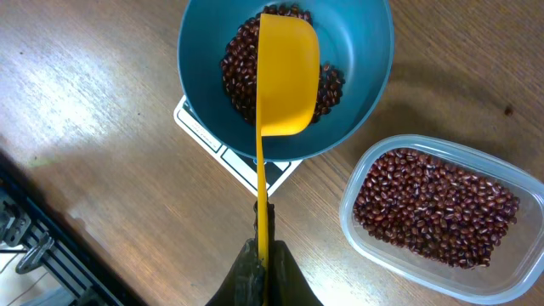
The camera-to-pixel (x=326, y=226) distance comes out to 324 millimetres.
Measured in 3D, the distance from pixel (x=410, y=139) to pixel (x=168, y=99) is 277 millimetres.
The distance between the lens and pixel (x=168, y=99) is 347 millimetres.
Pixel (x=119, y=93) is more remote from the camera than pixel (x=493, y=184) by 117 millimetres.
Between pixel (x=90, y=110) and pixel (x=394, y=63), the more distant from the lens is pixel (x=90, y=110).
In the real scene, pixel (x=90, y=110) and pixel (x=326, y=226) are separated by 349 millimetres, point to point.
